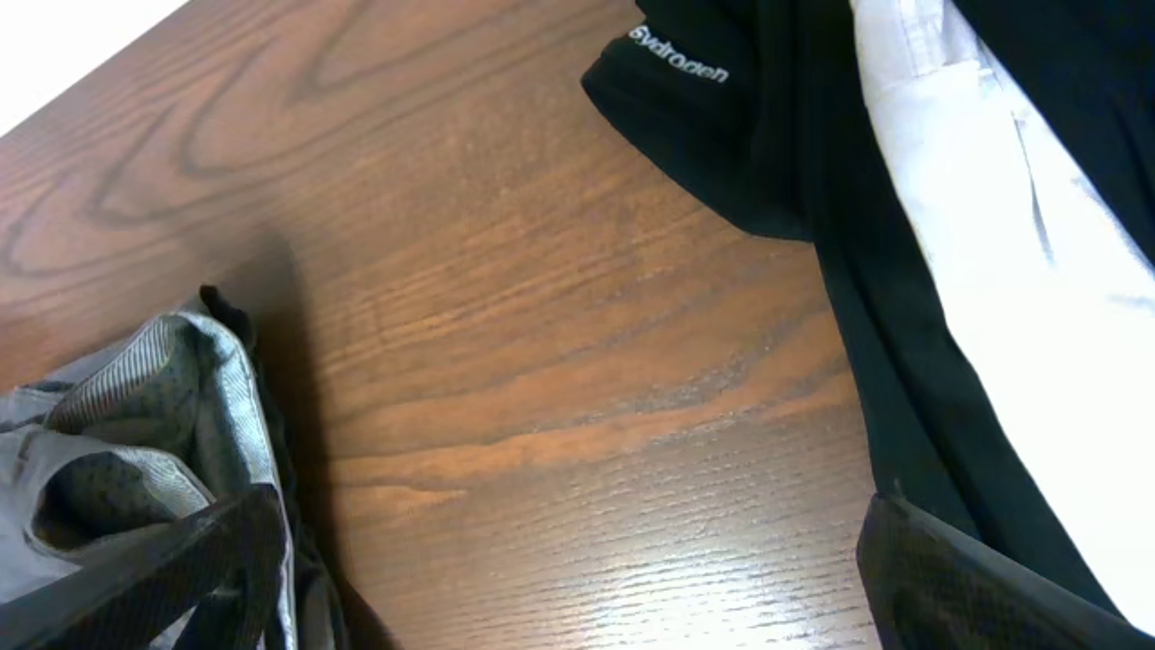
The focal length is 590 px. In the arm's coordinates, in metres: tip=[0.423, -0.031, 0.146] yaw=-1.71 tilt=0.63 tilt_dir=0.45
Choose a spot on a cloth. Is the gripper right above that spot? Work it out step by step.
Cloth: pixel (1040, 269)
Going straight down, the gripper lands at: (717, 438)
Offset right in the picture ≈ 0.107 m
Offset up in the picture ≈ 0.060 m
Picture right, in the arm's axes = (cos(yaw), sin(yaw)) = (cos(-1.71), sin(-1.71)) = (-0.139, -0.990)
Picture up, in the arm's axes = (-sin(yaw), cos(yaw)) = (0.990, -0.139)
Move = offset right · picture right + offset up · picture up = 0.107 · (-0.139, -0.990) + 0.060 · (0.990, -0.139) = (0.045, -0.114) m
Goal = tip + move = (0.423, -0.031) + (0.045, -0.114) = (0.468, -0.145) m
Length of the move = √(0.045² + (-0.114)²) = 0.123 m
Lined up (within 0.02 m)? 0.123 ≥ 0.02, so no
